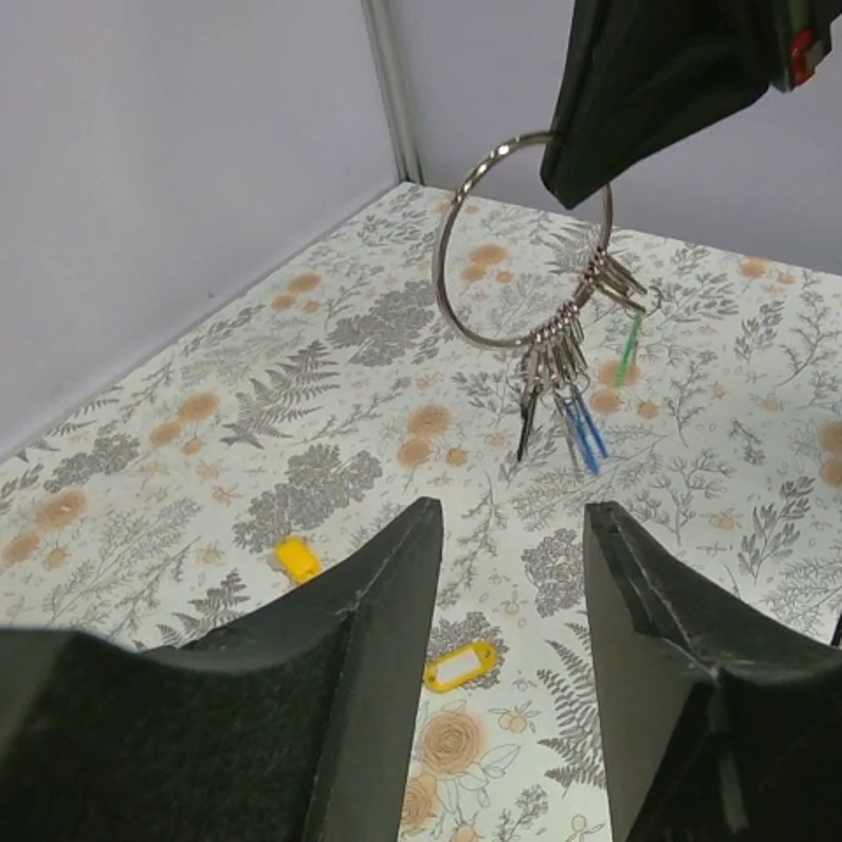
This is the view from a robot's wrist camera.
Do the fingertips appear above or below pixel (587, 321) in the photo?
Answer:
below
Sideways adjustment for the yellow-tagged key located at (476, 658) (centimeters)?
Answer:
2.9 centimeters left
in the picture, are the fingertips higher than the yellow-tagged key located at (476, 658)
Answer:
yes
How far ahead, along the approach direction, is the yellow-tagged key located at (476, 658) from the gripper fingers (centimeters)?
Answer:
approx. 9.2 centimeters
